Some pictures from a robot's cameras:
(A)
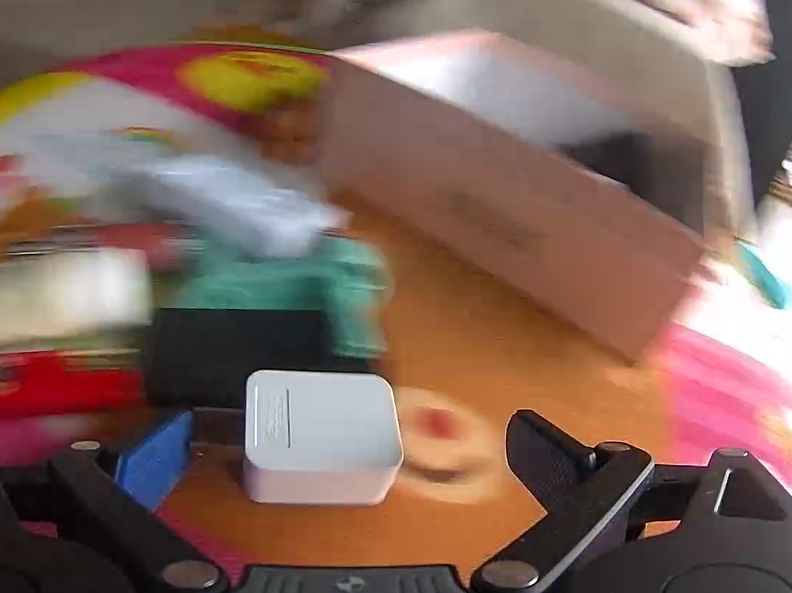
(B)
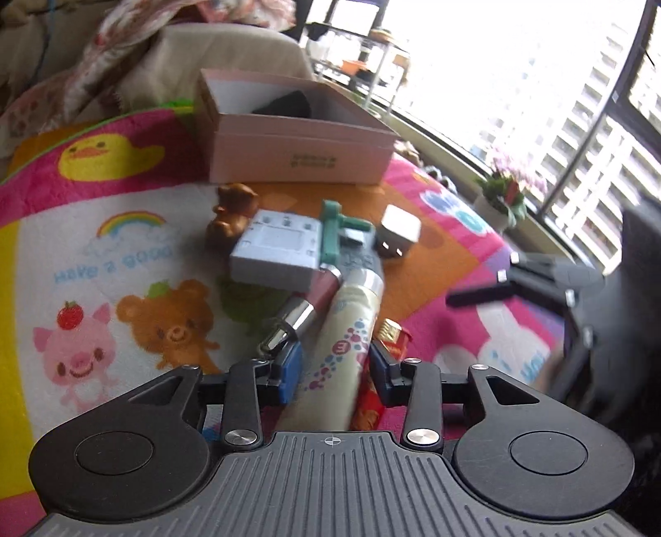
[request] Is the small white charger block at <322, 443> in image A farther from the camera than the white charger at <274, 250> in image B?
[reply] Nope.
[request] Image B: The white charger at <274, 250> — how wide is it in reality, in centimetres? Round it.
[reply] 5
